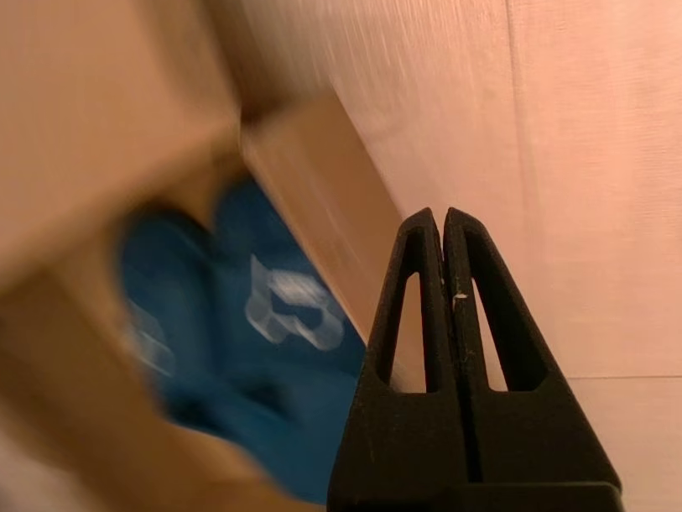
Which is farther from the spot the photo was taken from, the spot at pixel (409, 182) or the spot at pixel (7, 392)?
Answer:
Farther: the spot at pixel (7, 392)
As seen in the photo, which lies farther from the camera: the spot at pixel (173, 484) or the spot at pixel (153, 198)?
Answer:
The spot at pixel (173, 484) is deeper.
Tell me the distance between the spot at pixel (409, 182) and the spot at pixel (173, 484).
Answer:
I'd say 377 mm.
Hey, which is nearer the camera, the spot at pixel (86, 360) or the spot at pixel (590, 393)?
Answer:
Looks like the spot at pixel (590, 393).
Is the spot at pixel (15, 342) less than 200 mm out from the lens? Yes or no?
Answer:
no
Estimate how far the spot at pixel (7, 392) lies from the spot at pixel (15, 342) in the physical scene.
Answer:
Straight line: 40 mm.
